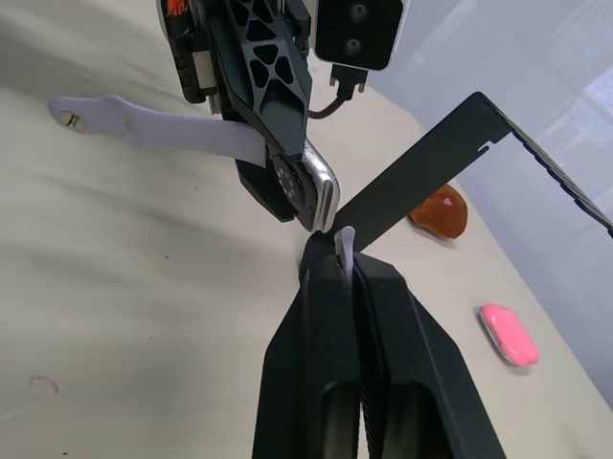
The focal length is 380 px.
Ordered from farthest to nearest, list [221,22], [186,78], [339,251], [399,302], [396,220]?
[396,220] → [186,78] → [221,22] → [339,251] → [399,302]

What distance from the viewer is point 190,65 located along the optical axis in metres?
0.152

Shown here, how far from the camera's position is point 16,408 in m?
0.131

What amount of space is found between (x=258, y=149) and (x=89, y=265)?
4.29 inches

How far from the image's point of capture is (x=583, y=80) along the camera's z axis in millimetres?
795

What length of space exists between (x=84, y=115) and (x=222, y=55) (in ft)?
0.178

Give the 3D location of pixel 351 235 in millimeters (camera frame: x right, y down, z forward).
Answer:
(12, 2, 97)

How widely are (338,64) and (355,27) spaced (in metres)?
0.021

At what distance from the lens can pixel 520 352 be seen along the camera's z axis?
1.318ft

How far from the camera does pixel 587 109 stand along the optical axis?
0.779 meters

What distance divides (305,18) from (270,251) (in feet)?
0.516

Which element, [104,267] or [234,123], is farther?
[104,267]

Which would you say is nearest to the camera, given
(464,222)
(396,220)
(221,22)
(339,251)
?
(339,251)

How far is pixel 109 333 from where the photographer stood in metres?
0.167

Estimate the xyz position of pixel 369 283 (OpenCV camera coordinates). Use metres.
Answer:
(0.013, 0.011, 0.074)

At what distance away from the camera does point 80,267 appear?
0.581ft

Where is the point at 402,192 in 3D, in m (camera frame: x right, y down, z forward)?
(0.068, -0.023, 0.262)

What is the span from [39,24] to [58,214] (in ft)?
0.580

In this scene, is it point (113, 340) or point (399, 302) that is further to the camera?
point (113, 340)

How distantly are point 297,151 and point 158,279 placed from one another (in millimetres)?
127

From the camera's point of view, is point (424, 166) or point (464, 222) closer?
point (424, 166)

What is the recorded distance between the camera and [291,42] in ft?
0.406

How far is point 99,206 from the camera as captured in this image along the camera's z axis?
0.205 meters
